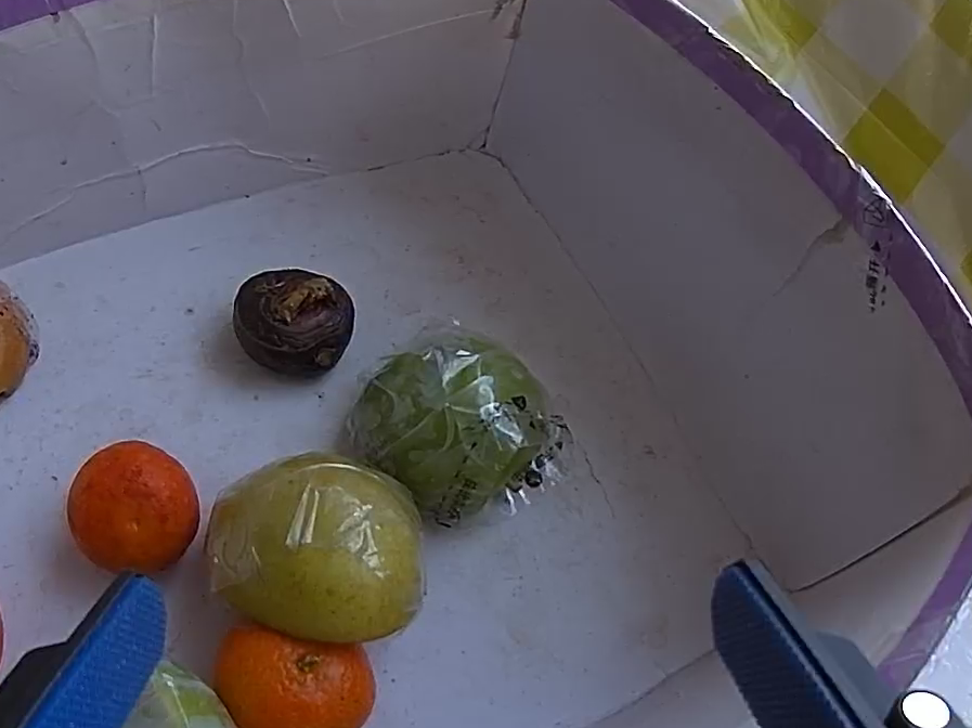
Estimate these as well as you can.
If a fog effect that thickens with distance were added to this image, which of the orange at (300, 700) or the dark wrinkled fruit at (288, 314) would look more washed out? The dark wrinkled fruit
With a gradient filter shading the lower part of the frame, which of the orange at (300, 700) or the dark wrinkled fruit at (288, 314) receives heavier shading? The orange
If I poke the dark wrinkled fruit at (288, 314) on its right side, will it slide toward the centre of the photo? No
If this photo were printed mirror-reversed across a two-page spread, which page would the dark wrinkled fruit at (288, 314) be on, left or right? Right
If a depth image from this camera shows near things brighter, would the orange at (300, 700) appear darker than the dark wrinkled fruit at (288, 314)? No
